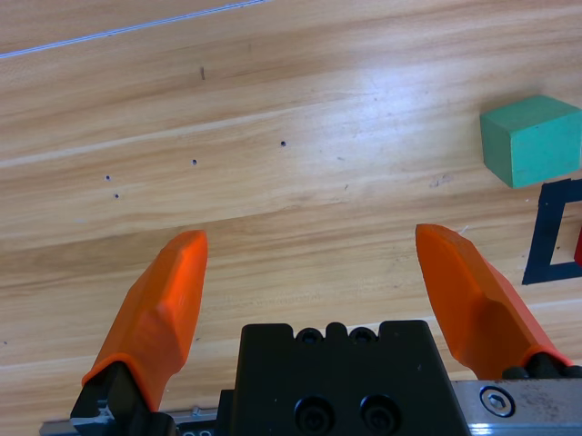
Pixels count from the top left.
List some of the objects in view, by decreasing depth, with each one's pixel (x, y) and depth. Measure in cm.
1. red block: [577, 256]; 30.3 cm
2. green cube: [529, 141]; 21.2 cm

